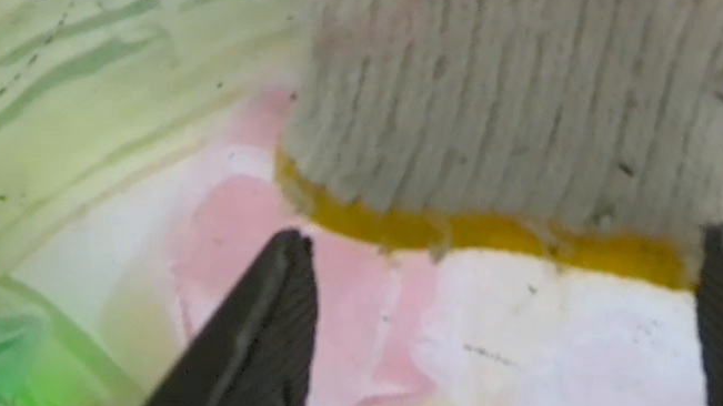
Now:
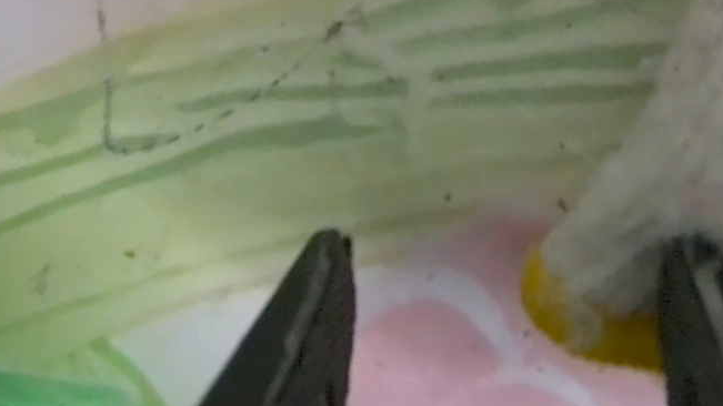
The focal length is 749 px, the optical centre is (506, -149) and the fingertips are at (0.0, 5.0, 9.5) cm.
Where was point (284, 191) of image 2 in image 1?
[98, 112]
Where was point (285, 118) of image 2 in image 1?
[78, 50]
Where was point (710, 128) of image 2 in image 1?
out of view
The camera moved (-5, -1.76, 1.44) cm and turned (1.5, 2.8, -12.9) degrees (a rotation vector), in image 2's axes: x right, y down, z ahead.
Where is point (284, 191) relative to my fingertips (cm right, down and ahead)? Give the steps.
Same point in image 1: (98, 112)
Lens distortion: small
Without the rotation = (98, 112) rotated by (-1.5, -2.8, 12.9) degrees = (-7, 36)
Parallax in x = -7 - 284 = -291 px
Pixels from centre = -7 - 506 = -513 px
Depth = (focal length * move right - pixels from centre * move ahead) / parallax = (749 * (-5) - (-513) * 1.44) / (-291) = (-3745 - (-738.72)) / (-291) = -3006.28 / (-291) = 10.3 cm
Right of the camera ~ -3.0 cm
Down from the camera ~ 4.4 cm
Offset = (right, down, depth) - fingertips = (-3.0, 4.4, 10.3) - (0.0, 5.0, 9.5) = (-3.0, -0.6, 0.8) cm
If I closed now, would that point be between the fingertips? maybe
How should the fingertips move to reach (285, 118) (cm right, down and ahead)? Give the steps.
Same point in image 1: (78, 50)
Lens distortion: small
Without the rotation = (78, 50) rotated by (-1.5, -2.8, 12.9) degrees = (-12, -31)
Parallax in x = -12 - 285 = -297 px
Pixels from centre = -12 - 506 = -518 px
Depth = (focal length * move right - pixels from centre * move ahead) / parallax = (749 * (-5) - (-518) * 1.44) / (-297) = (-3745 - (-745.92)) / (-297) = -2999.08 / (-297) = 10.1 cm
Right of the camera ~ -3.0 cm
Down from the camera ~ 3.4 cm
Offset = (right, down, depth) - fingertips = (-3.0, 3.4, 10.1) - (0.0, 5.0, 9.5) = (-3.0, -1.6, 0.6) cm
If I closed now, would that point be between the fingertips? maybe
